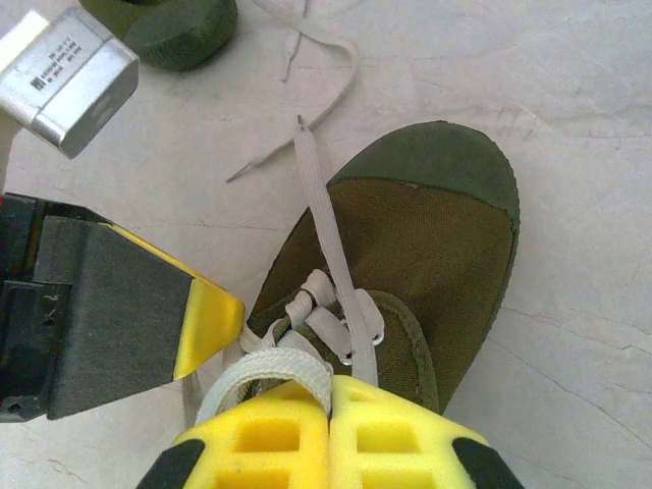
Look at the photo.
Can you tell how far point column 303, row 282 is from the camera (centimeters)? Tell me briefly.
Along the camera's viewing axis, point column 303, row 282 is 18.9 centimeters out.
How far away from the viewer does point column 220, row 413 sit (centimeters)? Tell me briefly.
The camera is separated from point column 220, row 413 by 7.4 centimeters.
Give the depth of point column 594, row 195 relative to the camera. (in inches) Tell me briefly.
In this image, the depth of point column 594, row 195 is roughly 7.5 inches.
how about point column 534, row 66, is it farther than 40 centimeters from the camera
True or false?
false
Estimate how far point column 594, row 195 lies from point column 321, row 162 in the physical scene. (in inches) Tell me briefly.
The distance from point column 321, row 162 to point column 594, row 195 is 5.7 inches.
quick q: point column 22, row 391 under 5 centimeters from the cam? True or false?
false
